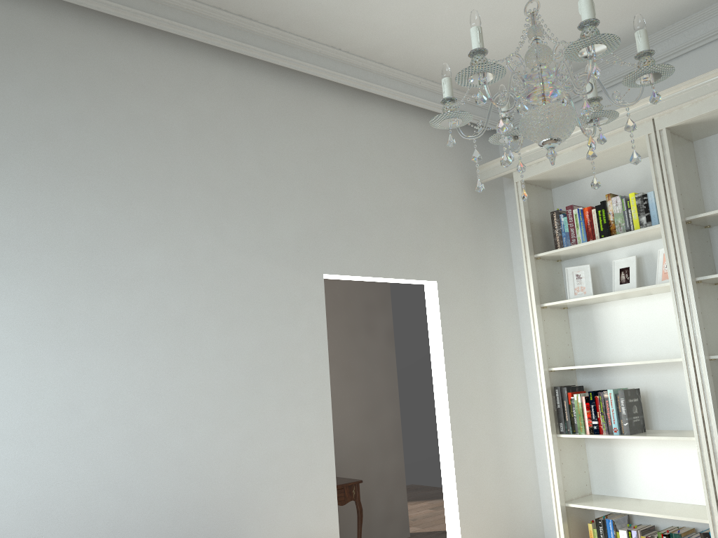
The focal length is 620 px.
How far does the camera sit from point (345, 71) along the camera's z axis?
3.76 metres

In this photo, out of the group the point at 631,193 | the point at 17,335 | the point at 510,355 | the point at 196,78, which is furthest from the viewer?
the point at 510,355

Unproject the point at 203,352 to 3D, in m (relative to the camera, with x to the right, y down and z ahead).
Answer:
(-0.75, 0.40, 2.99)

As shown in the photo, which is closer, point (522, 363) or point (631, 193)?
point (631, 193)

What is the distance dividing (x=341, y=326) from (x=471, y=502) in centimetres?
210

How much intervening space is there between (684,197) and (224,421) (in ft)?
8.92

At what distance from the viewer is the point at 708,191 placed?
3.55 meters

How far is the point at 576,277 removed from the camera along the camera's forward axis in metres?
4.00

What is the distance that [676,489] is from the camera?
11.8 ft

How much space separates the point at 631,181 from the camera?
12.9 ft

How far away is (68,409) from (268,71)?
6.83 ft

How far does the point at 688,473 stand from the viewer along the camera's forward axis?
11.6 ft

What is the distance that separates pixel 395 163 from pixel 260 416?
1.85 metres

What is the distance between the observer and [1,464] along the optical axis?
2.40 meters

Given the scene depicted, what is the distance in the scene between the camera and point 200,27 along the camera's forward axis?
125 inches

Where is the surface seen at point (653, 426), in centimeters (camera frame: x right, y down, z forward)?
(176, 94, 372)

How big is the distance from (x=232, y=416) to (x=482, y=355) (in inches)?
74.0

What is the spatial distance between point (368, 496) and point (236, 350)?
285 cm

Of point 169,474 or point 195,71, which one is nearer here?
point 169,474

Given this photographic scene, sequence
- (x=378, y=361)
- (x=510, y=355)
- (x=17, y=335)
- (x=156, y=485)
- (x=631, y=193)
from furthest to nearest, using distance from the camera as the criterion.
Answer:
(x=378, y=361)
(x=510, y=355)
(x=631, y=193)
(x=156, y=485)
(x=17, y=335)

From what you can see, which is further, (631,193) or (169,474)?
(631,193)

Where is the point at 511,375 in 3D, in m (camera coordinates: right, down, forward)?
(1.07, 0.75, 4.35)

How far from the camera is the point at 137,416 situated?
2.74 m
